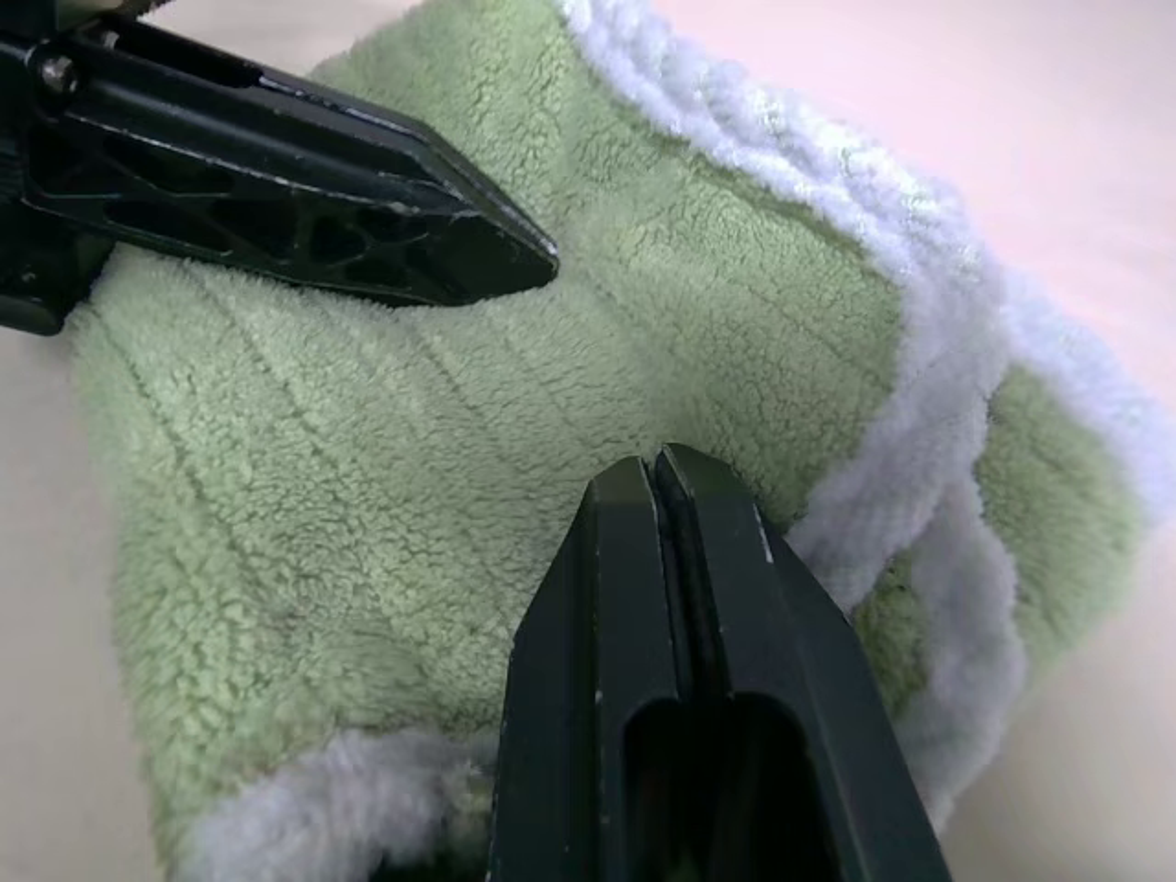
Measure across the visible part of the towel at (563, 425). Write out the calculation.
Real size ≈ 12.3 cm
Opposite edges: (111, 467), (1121, 374)
Apparent size = √((1121 − 111)² + (467 − 374)²) = 1014 px
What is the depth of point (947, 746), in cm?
6.9
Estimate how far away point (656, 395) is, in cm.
9.9
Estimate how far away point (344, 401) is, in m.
0.10
